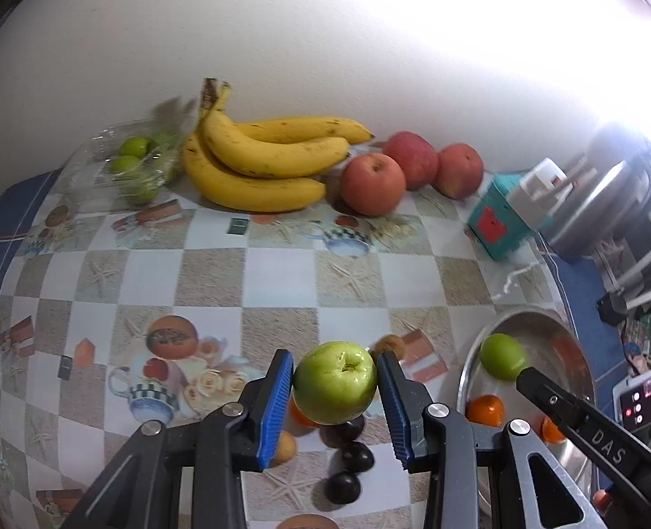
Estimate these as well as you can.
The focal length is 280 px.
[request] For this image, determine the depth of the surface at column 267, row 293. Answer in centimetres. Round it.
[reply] 25 centimetres.
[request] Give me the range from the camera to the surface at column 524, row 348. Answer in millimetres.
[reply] 253 millimetres.
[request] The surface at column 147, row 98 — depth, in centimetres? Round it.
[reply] 29 centimetres.
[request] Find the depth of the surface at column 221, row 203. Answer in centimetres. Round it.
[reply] 29 centimetres.
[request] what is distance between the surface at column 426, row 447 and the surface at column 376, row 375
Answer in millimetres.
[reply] 49 millimetres.
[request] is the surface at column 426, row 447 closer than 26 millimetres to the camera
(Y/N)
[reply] N.
